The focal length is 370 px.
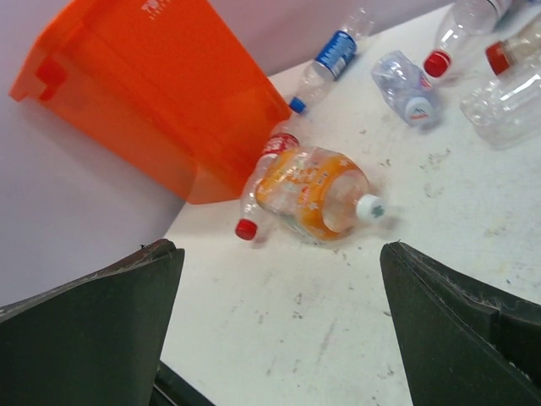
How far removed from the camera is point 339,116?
0.63 meters

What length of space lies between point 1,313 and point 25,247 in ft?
2.43

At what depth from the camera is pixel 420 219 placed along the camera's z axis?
0.39 metres

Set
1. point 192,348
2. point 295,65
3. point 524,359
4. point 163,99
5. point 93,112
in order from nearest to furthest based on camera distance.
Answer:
point 524,359
point 192,348
point 163,99
point 93,112
point 295,65

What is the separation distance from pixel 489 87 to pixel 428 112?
69 mm

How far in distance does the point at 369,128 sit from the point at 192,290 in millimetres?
383

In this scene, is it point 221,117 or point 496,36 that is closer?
point 496,36

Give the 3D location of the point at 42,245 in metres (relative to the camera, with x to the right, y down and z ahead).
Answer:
(-0.435, 0.081, 0.716)

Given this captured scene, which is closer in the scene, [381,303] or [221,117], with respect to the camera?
[381,303]

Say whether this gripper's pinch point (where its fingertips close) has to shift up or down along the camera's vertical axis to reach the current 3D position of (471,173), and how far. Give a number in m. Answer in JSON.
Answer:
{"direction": "up", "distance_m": 0.049}

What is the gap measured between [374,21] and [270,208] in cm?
47.2

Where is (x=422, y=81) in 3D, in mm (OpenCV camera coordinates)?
(202, -161, 476)

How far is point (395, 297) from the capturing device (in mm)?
132

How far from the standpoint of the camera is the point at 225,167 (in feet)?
2.10

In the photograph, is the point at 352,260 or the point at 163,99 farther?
the point at 163,99

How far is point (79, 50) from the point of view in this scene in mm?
482

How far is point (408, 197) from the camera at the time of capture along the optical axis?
1.358 feet

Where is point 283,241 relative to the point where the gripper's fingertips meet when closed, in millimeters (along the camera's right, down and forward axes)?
(15, 37, 374)

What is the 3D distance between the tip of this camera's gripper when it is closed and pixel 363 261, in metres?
0.28

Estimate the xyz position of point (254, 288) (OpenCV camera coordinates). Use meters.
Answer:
(-0.022, 0.117, 0.506)

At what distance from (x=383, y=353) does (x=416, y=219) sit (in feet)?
0.47

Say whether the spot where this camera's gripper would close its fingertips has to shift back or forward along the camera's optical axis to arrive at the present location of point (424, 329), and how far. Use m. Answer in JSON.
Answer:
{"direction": "back", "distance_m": 0.046}

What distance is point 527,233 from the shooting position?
301mm

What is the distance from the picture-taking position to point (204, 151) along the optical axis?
0.61m

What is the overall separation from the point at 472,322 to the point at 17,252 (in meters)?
0.80

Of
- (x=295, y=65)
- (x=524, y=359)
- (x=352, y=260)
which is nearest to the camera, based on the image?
(x=524, y=359)

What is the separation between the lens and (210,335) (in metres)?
0.51
